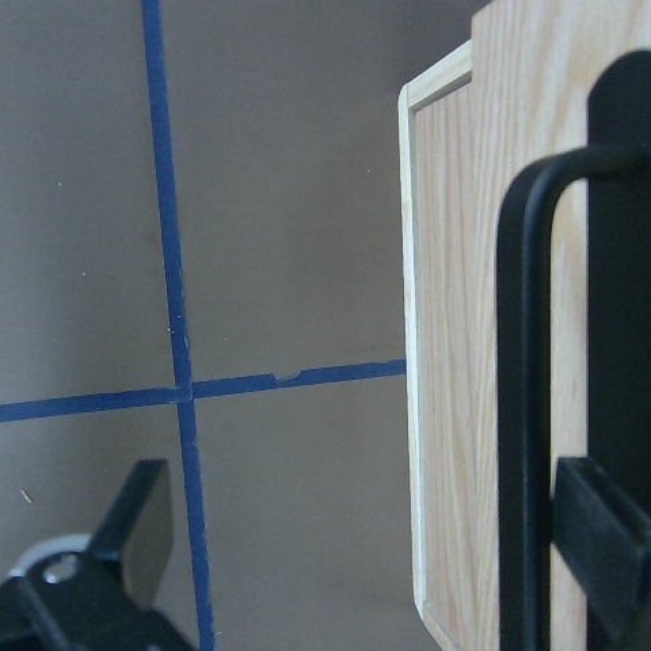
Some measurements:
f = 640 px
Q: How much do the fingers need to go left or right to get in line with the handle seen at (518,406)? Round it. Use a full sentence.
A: The lateral shift required before the jaws line up with the handle seen at (518,406) is 3 cm right.
